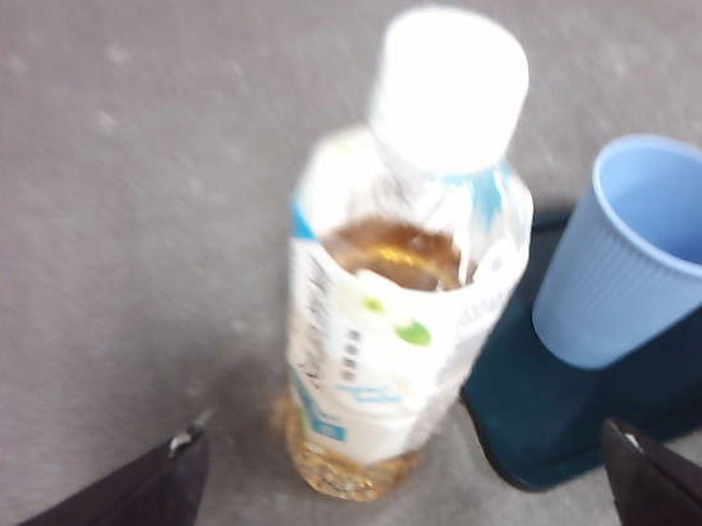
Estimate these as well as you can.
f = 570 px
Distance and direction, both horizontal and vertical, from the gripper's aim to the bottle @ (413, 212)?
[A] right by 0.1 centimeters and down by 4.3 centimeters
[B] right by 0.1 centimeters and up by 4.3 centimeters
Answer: [B]
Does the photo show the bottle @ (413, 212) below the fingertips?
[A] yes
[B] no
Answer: [B]
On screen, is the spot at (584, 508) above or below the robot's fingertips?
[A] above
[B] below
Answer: [B]
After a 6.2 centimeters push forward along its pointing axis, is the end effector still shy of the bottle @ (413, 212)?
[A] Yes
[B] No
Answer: [B]
